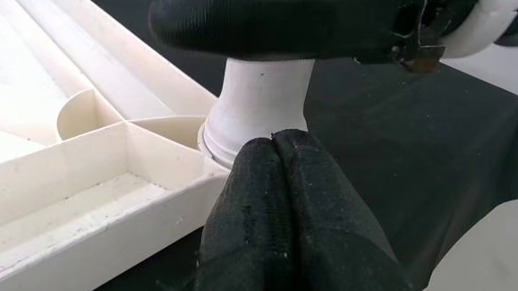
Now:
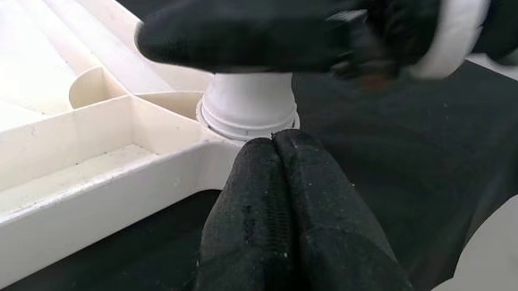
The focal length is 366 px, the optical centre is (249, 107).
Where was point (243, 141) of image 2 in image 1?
hidden
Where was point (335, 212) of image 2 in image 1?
on the gripper
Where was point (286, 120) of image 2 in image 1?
hidden
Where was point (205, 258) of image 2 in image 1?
on the gripper
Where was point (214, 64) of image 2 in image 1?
moved
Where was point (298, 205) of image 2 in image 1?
on the gripper
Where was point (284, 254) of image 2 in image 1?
on the gripper
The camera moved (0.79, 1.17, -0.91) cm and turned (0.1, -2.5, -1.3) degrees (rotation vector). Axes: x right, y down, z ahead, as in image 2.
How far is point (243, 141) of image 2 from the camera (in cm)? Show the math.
Same point in image 1: hidden, so can't triangulate
Depth by eye ≈ 18.1 cm
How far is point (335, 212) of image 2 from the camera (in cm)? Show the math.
Same point in image 1: it moves with the camera, so can't triangulate
Depth by eye ≈ 6.2 cm
